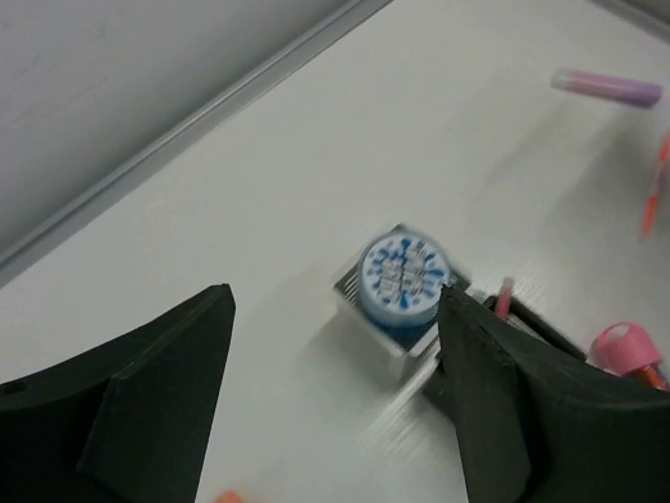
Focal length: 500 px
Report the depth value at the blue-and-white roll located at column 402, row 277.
341mm.
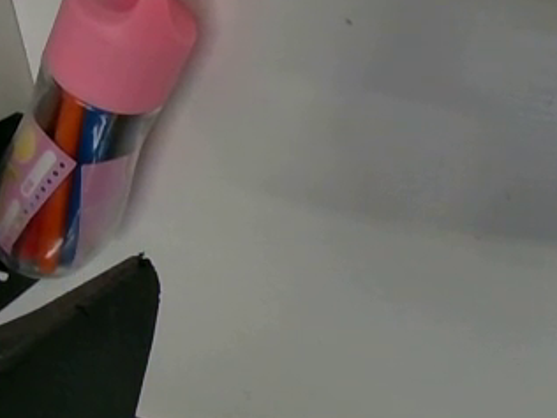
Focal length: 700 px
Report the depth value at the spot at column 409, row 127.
224mm.
